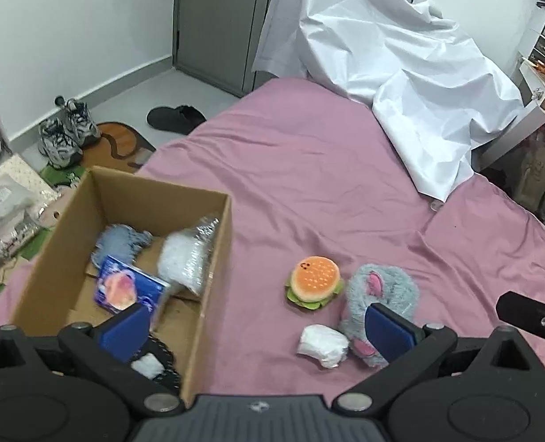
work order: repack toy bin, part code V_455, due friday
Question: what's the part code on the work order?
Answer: V_455

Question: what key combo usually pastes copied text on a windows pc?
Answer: ctrl + v

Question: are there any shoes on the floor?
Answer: yes, there are

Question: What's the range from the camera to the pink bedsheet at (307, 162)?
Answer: Depth: 48.6 cm.

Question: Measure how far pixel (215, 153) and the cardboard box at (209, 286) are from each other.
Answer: Close to 27.1 cm.

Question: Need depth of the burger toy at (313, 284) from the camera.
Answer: I'd say 33.4 cm.

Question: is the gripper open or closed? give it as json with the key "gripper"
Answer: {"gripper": "open"}

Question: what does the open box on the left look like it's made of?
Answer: it looks like it's made of brown cardboard.

